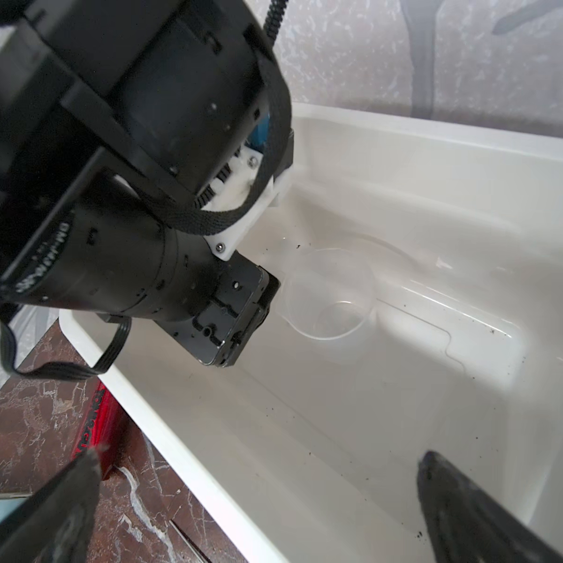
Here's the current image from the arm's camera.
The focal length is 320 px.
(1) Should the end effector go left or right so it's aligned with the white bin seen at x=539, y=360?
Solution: Should be right.
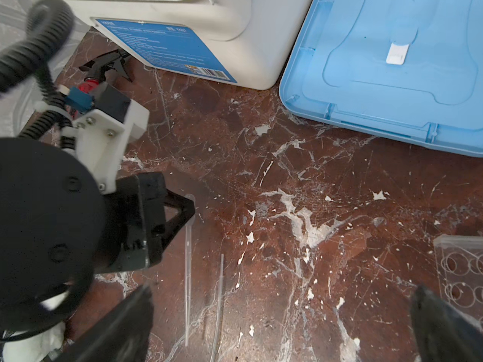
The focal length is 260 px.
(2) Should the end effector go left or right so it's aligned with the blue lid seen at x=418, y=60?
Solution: Should be right.
